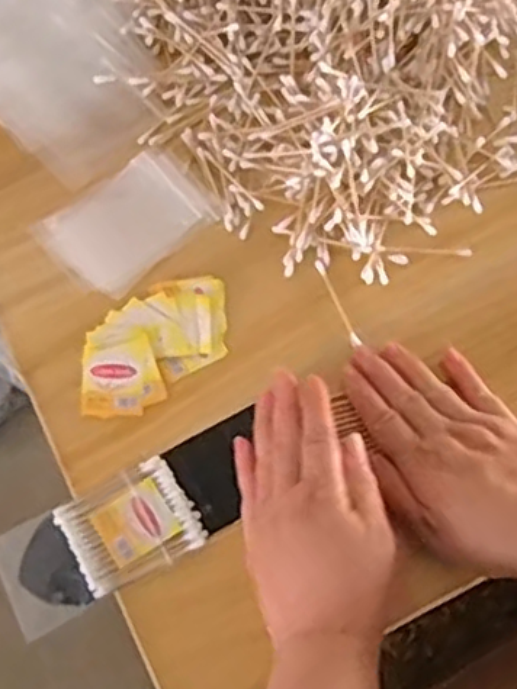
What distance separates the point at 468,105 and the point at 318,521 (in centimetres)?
35.3

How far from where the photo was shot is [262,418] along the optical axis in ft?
1.68

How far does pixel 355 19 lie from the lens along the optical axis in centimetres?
63.7

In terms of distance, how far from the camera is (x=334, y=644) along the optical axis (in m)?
0.41

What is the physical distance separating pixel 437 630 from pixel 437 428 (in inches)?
17.19

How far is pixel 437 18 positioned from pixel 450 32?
1.4cm

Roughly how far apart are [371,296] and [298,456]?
14.5cm

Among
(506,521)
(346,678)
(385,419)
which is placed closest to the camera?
(346,678)

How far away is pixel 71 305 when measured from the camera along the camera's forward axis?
0.57 meters

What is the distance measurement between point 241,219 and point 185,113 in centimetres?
10.1

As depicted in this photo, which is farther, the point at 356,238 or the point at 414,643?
the point at 414,643

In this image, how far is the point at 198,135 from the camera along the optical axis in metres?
0.63

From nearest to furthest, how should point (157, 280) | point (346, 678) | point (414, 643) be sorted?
point (346, 678) < point (157, 280) < point (414, 643)

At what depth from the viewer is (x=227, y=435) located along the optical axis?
0.54 m

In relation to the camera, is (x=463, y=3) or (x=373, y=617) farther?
(x=463, y=3)

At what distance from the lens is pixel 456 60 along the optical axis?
641 millimetres

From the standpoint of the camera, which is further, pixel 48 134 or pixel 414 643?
pixel 414 643

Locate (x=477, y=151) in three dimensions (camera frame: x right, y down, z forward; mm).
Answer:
(158, -140, 625)

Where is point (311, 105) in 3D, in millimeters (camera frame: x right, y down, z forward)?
(38, -173, 623)

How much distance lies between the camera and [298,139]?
613 millimetres

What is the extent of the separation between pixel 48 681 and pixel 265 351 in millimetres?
626

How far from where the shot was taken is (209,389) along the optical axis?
0.55m

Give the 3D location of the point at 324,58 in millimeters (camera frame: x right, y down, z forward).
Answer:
(50, -215, 649)
